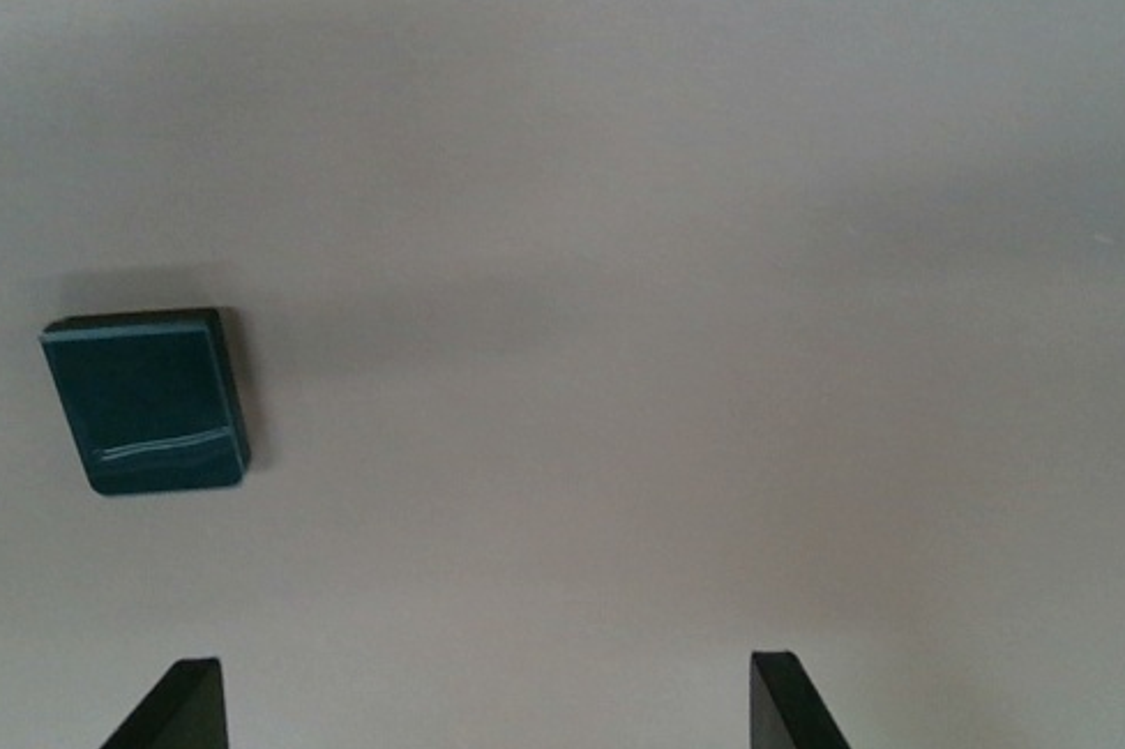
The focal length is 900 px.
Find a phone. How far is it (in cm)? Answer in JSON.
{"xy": [146, 399], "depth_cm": 37.8}
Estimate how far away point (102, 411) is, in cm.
37.9
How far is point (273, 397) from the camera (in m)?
0.401
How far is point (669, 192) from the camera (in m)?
0.366
